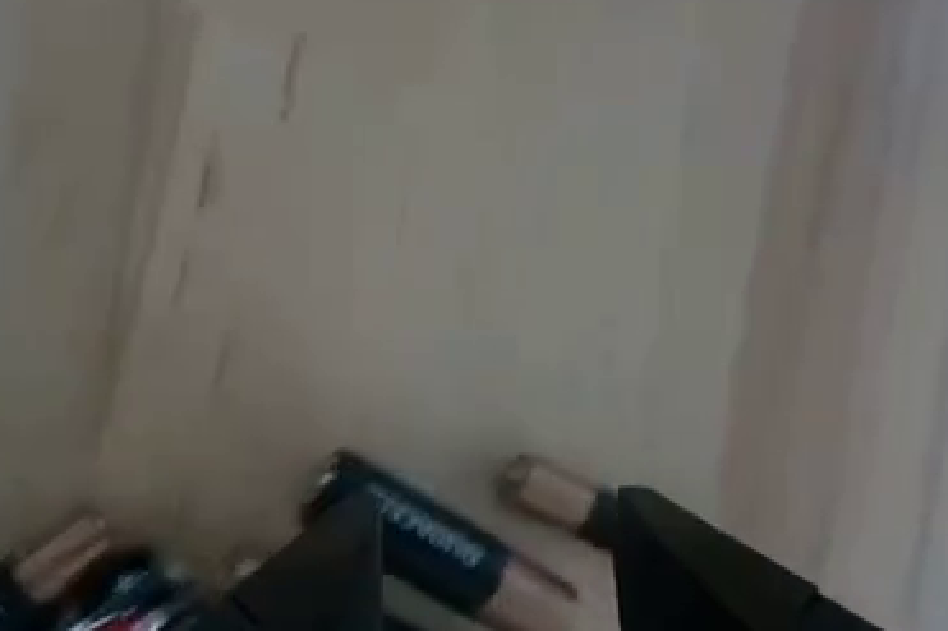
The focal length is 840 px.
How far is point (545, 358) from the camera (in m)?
0.149
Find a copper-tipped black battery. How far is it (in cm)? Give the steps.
Pixel: (448, 558)
Endpoints: (423, 591), (466, 521)
Apparent size = √((466 - 423)² + (591 - 521)²) = 82 px
Real size ≈ 1.3 cm
Distance from the camera = focal length × real size / apparent size = 840 × 1.3 / 82 = 13.3 cm
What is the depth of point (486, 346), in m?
0.146
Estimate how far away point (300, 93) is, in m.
0.137
